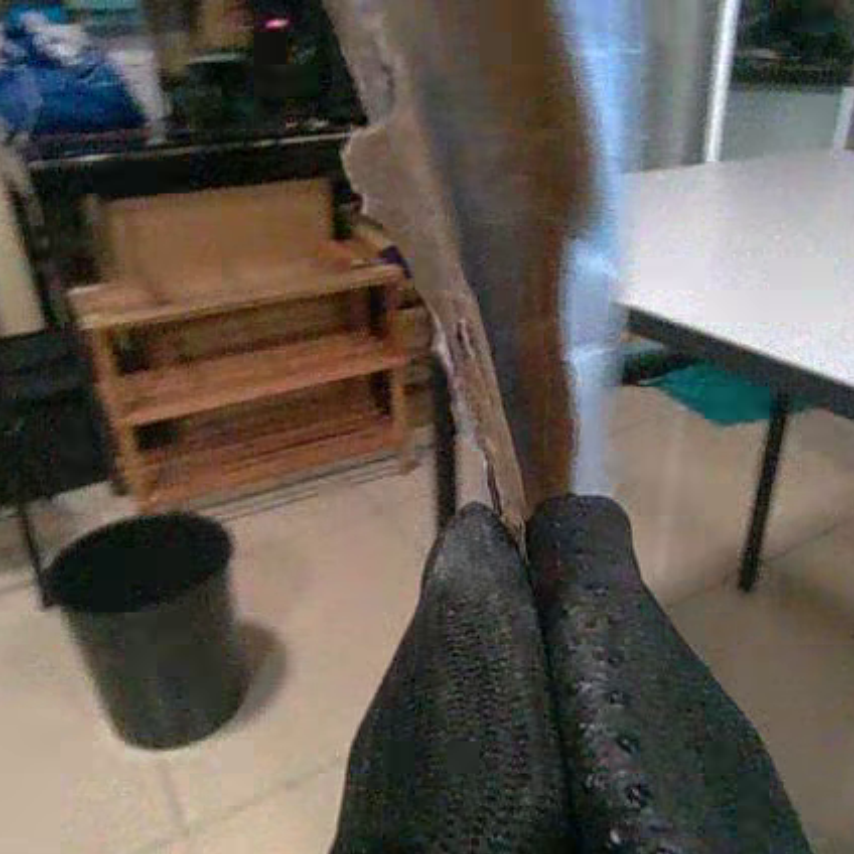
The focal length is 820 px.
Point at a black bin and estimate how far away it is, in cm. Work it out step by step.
Location: (150, 623)
Opposite edges: (86, 664), (231, 594)
Size in pixels = √((231 − 86)² + (664 − 594)²) = 161 px
True size ≈ 18.6 cm
Depth = focal length × true size ÷ size in pixels = 820 × 18.6 ÷ 161 = 94.7 cm
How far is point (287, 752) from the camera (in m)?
1.032
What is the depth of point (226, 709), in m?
1.074
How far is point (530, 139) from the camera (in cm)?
8.7
